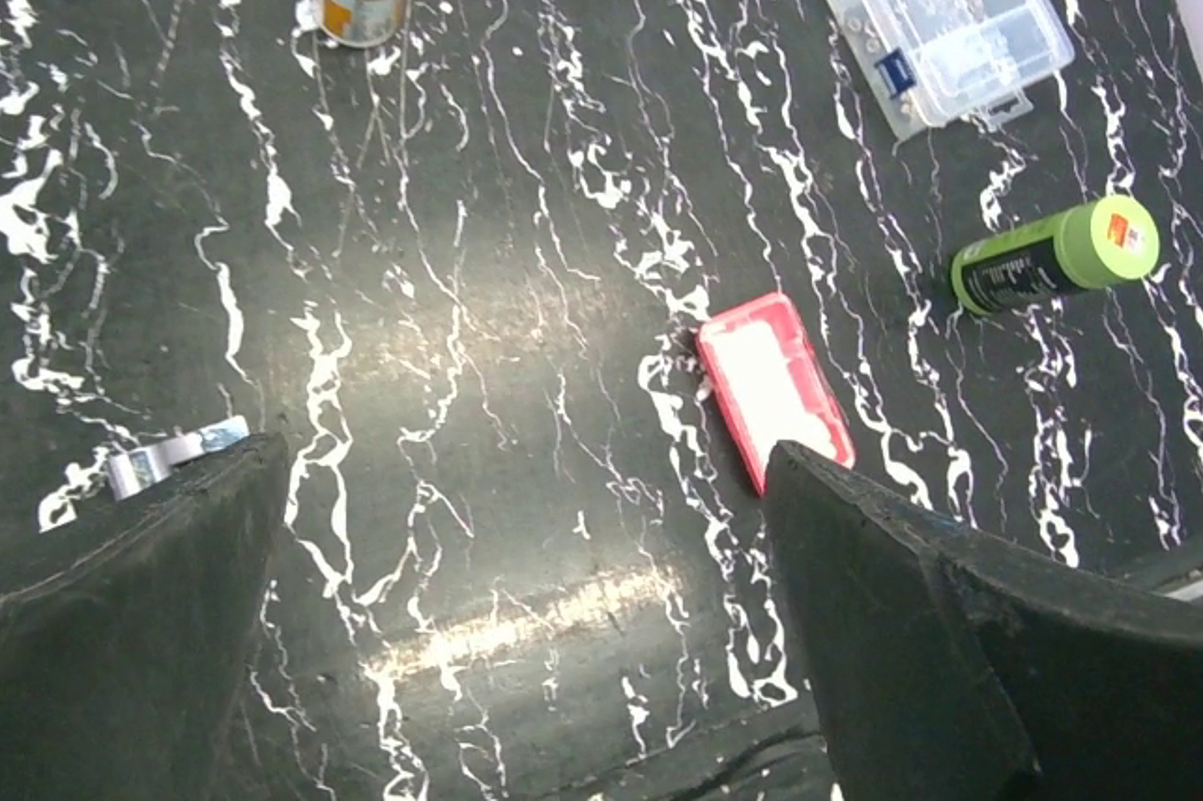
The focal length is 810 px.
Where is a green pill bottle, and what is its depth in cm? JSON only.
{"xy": [1093, 247], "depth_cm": 44.5}
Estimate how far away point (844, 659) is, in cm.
11.2
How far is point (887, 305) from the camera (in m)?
0.531
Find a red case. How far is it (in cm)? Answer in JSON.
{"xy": [756, 360], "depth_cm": 49.3}
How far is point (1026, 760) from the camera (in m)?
0.071
